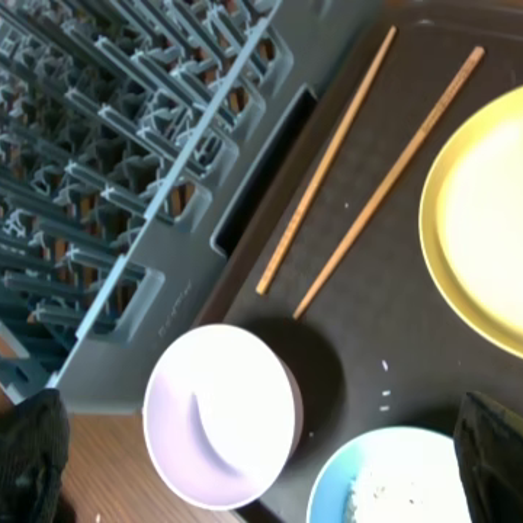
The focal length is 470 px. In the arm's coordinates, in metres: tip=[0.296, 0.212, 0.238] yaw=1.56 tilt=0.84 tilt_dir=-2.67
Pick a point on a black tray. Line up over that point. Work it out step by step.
Black tray: pixel (381, 318)
Where the gripper would land: (428, 413)
Offset right in the image ≈ -0.026 m
Offset up in the image ≈ 0.063 m
Image right, in the arm's axes = (cos(yaw), sin(yaw)) = (cos(1.56), sin(1.56)) = (0.011, 1.000)
Image up, in the arm's axes = (-sin(yaw), cos(yaw)) = (-1.000, 0.011)
Move = offset right · image right + offset up · image up = -0.026 · (0.011, 1.000) + 0.063 · (-1.000, 0.011) = (-0.063, -0.025) m
Goal = tip + move = (0.296, 0.212) + (-0.063, -0.025) = (0.233, 0.187) m
Distance to move = √((-0.063)² + (-0.025)²) = 0.068 m
Already lined up (within 0.02 m)? 0.068 ≥ 0.02, so no
